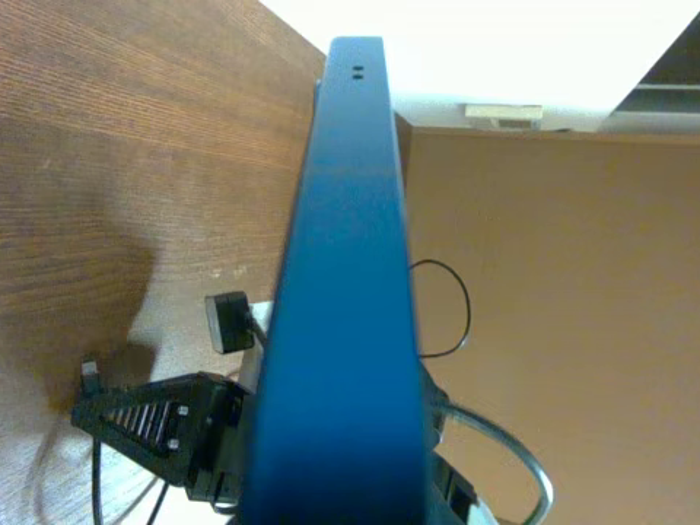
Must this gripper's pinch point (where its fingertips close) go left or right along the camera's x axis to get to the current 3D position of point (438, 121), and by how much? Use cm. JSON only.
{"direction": "right", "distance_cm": 17.3}

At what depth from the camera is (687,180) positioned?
0.837 meters

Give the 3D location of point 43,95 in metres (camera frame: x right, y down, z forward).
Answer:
(-0.167, -0.091, 0.259)

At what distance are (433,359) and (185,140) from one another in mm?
798

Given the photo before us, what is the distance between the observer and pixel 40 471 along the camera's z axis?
28.5cm

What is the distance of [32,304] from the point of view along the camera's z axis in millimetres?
269

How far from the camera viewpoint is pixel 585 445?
3.005 feet

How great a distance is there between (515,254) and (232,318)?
758mm

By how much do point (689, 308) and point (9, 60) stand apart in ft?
3.288

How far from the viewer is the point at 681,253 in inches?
32.99

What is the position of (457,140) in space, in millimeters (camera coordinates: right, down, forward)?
(227, -258, 999)

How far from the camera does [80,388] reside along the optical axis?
306 mm

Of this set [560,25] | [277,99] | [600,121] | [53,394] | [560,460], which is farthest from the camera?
[560,460]

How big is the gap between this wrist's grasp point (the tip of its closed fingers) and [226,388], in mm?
251

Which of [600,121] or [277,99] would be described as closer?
[277,99]

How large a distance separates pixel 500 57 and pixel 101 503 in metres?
0.550

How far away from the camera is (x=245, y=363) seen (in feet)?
1.577

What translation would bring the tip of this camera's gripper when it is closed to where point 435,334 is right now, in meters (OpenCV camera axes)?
(0.187, 0.125, 0.944)

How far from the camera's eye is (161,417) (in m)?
0.308

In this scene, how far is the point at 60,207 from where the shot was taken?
27.7cm

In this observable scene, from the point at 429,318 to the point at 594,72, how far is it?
24.73 inches

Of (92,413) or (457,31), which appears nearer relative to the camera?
(92,413)

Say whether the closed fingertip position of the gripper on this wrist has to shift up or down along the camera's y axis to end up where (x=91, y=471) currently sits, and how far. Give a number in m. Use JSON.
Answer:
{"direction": "down", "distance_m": 0.108}

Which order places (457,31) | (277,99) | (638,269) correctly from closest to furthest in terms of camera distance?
(457,31)
(277,99)
(638,269)

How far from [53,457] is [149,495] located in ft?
0.360

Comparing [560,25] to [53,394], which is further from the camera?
[560,25]

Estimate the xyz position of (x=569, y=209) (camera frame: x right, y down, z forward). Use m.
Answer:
(0.429, -0.104, 0.913)
